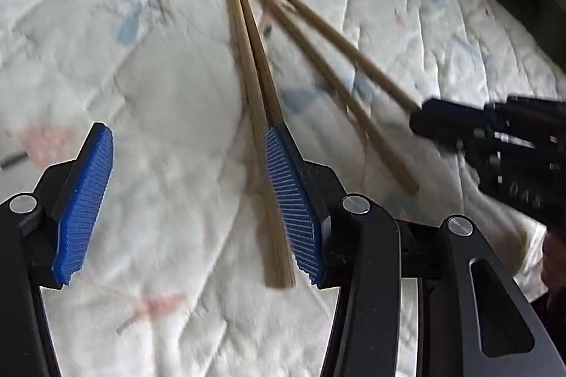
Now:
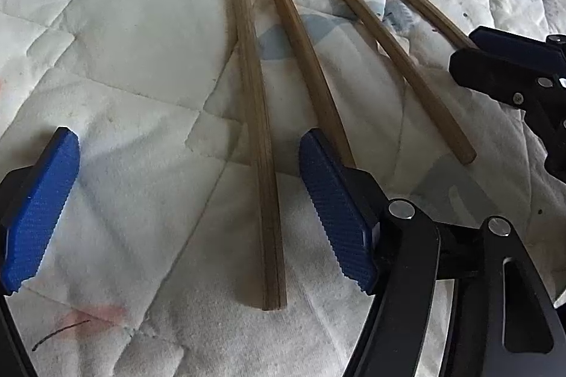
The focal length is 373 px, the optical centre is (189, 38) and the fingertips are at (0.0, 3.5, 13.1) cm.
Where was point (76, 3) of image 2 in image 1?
[123, 71]
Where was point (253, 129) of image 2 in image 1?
[263, 170]
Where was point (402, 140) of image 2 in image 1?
[364, 179]
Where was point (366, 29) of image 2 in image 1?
[339, 98]
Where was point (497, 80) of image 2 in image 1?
[444, 129]
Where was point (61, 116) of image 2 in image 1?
[123, 159]
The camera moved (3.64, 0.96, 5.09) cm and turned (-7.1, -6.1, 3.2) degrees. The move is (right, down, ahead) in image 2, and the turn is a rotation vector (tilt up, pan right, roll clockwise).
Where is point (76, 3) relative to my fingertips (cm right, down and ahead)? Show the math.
In image 1: (123, 71)
Lens distortion: small
Without the rotation = (123, 71) rotated by (7.1, 6.1, -3.2) degrees = (164, 27)
Parallax in x = 164 - 76 = 88 px
Pixels from centre = 164 - 189 = -25 px
Depth = (focal length * move right - pixels from centre * move ahead) / parallax = (373 * 3.64 - (-25) * 5.09) / 88 = (1357.72 - (-127.25)) / 88 = 1484.97 / 88 = 16.9 cm
Right of the camera: about -5.3 cm
Down from the camera: about -1.6 cm
From the fingertips = (right, down, depth) - fingertips = (-5.3, -1.6, 16.9) - (0.0, 3.5, 13.1) = (-5.3, -5.1, 3.8) cm
Between the fingers? no
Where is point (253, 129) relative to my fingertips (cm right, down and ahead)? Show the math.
In image 1: (263, 170)
Lens distortion: too large to triangulate
Depth: about 12.4 cm
Right of the camera: about 2.2 cm
Down from the camera: about 3.2 cm
From the fingertips = (right, down, depth) - fingertips = (2.2, 3.2, 12.4) - (0.0, 3.5, 13.1) = (2.2, -0.3, -0.7) cm
Between the fingers? maybe
